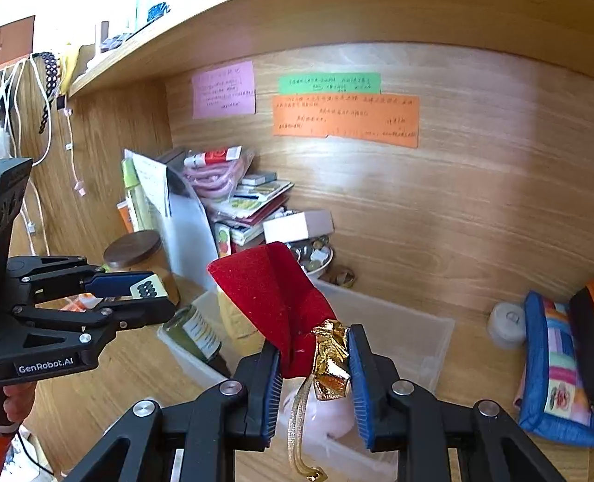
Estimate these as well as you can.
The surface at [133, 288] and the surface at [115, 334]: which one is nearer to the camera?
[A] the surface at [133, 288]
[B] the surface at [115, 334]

B

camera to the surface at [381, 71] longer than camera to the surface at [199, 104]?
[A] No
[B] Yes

A

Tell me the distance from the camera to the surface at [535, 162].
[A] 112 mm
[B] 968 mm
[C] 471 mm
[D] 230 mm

D

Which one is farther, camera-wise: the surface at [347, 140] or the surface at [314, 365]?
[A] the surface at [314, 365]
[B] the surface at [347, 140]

B

